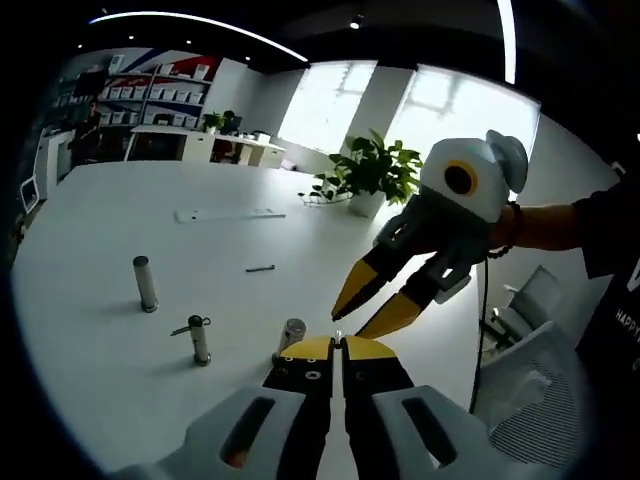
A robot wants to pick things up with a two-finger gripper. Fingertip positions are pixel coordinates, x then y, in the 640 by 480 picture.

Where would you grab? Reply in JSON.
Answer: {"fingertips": [[180, 362], [214, 321]]}

